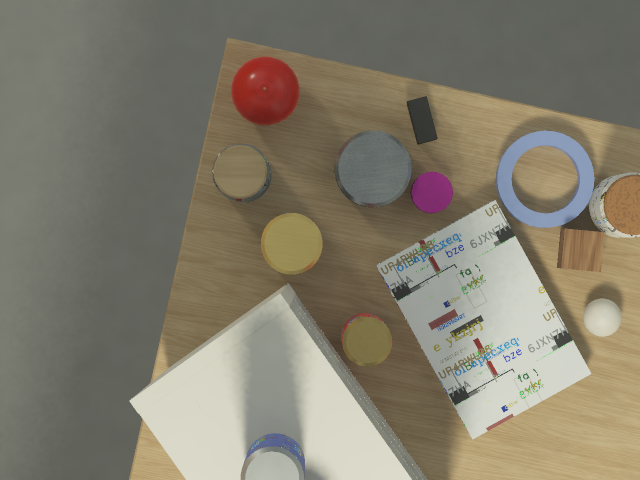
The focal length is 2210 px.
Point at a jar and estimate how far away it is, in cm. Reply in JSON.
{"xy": [241, 173], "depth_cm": 235.2}
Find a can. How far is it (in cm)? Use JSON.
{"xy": [366, 339], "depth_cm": 233.8}
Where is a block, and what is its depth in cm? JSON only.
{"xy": [580, 250], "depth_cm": 242.8}
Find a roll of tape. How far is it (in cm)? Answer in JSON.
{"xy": [578, 162], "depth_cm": 244.8}
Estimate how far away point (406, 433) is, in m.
2.472
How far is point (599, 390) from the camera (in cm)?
247.2
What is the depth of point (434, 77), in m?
3.416
